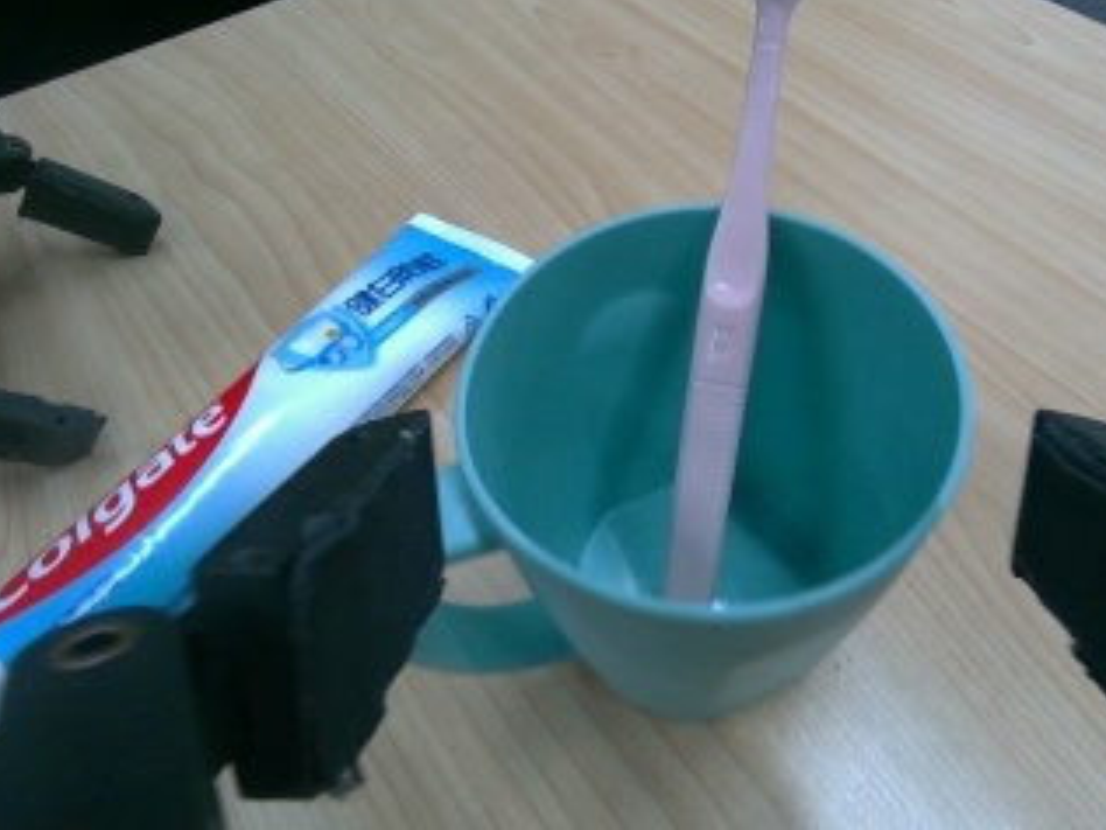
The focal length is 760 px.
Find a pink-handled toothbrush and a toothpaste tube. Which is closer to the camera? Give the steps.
Pink-handled toothbrush: at (729, 309), depth ≈ 14.8 cm
Toothpaste tube: at (390, 327), depth ≈ 24.4 cm
Comparison: 14.8 < 24.4
Closer to the camera: pink-handled toothbrush
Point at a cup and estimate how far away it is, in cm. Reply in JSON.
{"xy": [852, 457], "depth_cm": 18.0}
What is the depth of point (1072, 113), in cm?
33.3
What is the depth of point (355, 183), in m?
0.318
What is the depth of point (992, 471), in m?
0.233
